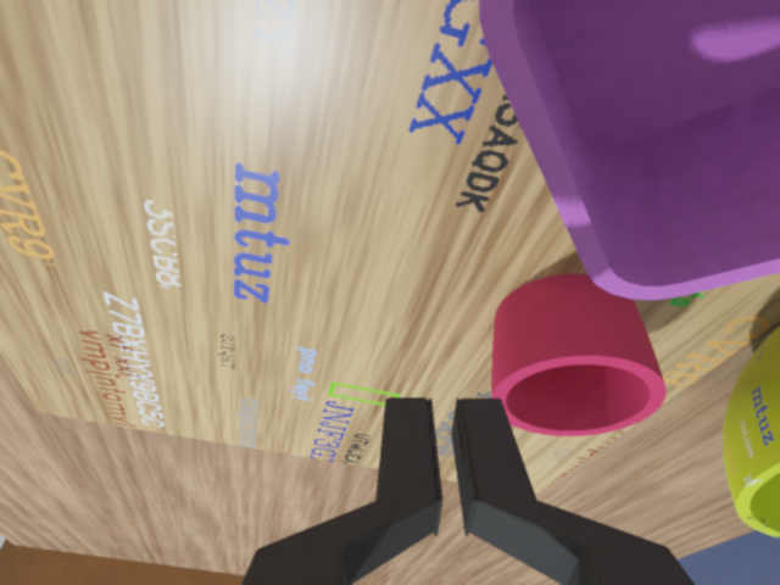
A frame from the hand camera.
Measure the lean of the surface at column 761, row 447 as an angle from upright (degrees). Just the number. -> 1
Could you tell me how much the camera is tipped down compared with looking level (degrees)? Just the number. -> 39
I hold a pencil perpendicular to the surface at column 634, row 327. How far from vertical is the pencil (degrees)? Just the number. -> 85
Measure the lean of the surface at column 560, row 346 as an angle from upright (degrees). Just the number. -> 2
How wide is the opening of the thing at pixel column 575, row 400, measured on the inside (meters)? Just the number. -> 0.048
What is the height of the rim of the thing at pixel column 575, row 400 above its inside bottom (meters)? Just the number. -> 0.033
